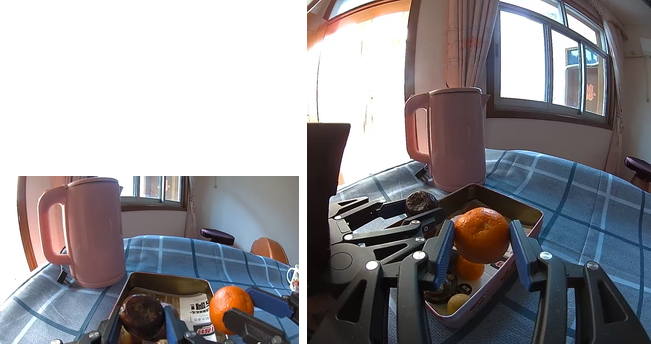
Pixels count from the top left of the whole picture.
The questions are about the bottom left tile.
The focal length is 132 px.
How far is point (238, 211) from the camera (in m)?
1.685
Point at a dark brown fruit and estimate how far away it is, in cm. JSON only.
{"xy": [142, 316], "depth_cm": 10.1}
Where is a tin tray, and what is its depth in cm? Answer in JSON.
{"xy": [208, 288], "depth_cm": 22.1}
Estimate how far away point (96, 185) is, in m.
0.182
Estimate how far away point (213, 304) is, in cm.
10.1
